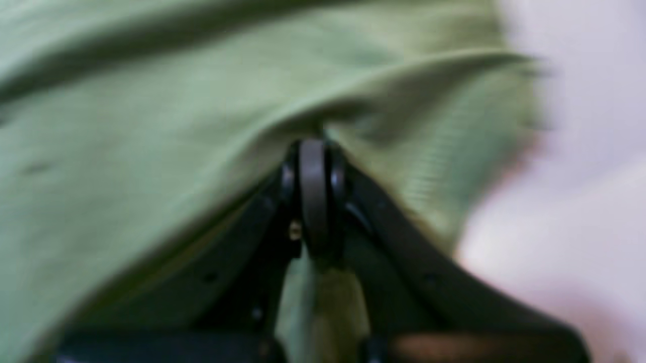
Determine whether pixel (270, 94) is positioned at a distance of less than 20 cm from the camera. Yes.
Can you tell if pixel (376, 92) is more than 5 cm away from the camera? Yes.
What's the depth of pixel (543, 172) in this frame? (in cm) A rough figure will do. 12 cm or so.
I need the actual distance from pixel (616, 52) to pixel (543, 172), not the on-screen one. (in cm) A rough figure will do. Somewhere around 7 cm.
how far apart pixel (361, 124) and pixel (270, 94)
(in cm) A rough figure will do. Straight line: 4 cm.
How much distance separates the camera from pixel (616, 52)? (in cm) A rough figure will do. The camera is 13 cm from pixel (616, 52).
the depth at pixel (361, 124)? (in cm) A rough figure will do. I'd estimate 12 cm.
